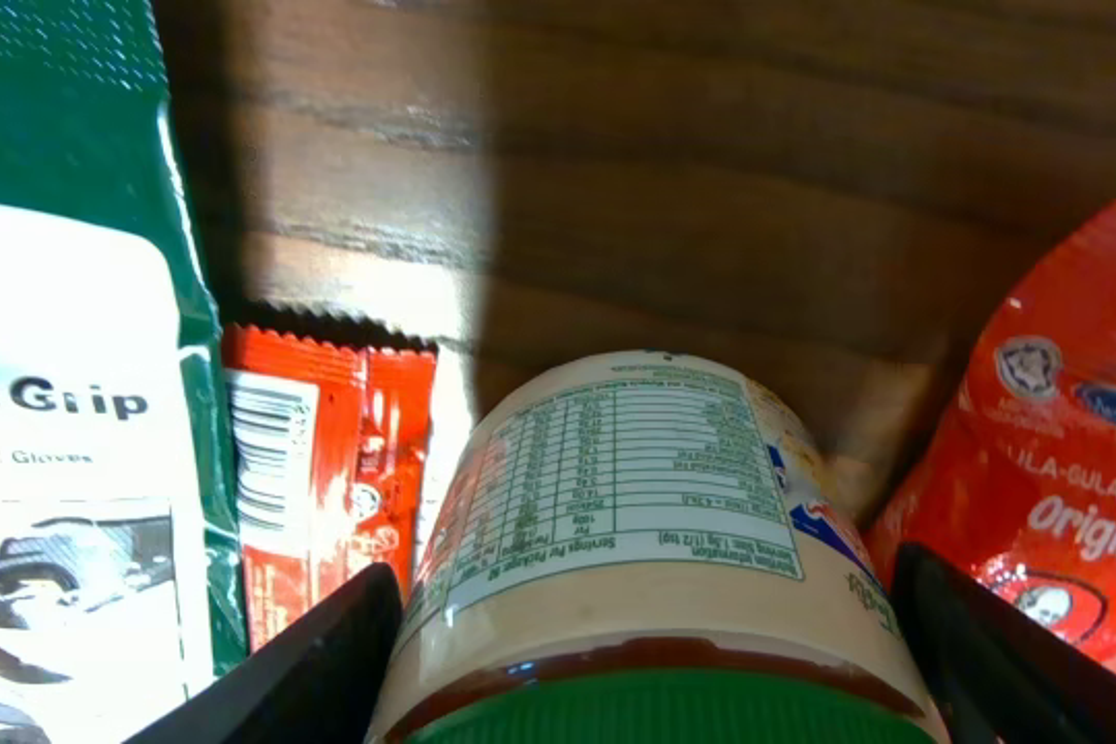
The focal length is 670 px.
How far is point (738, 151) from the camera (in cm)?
9.9
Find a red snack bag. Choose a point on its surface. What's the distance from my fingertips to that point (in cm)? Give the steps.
Where the fingertips would meet: at (631, 615), depth ≈ 9.5 cm
Red snack bag: at (329, 401), depth ≈ 11.0 cm
Forward = object depth - fingertip depth = 11.0 - 9.5 = 1.5 cm
Right of the fingertips ≈ -5.0 cm
Down from the fingertips ≈ -2.9 cm
Straight-line distance = sqrt(forward^2 + right^2 + down^2) = sqrt(1.5^2 + (-5.0)^2 + (-2.9)^2) = 6.0 cm
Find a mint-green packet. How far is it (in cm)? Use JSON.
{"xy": [108, 538], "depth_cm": 11.1}
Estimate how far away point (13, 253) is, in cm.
9.0
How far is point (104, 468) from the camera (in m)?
0.10
